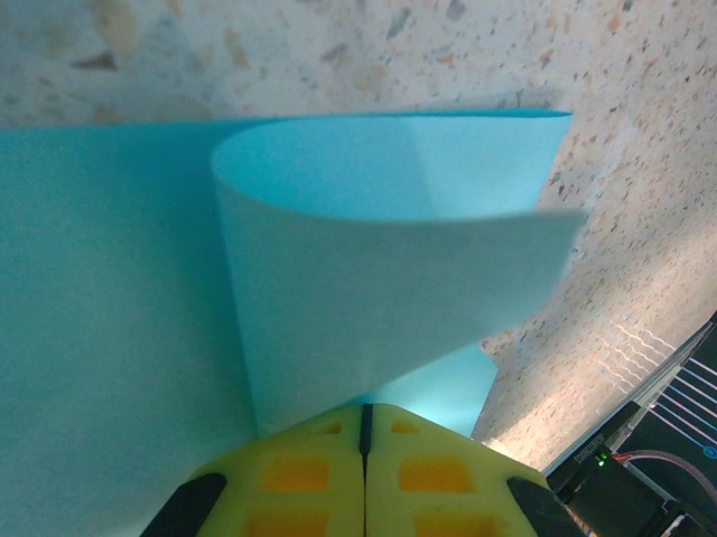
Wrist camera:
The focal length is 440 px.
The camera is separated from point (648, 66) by 3.6 inches.
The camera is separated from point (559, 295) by 5.3 inches.
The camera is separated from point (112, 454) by 2.3 inches.
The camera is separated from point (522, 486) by 2.4 inches.
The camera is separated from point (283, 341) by 2.5 inches.
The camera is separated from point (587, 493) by 14.8 inches.
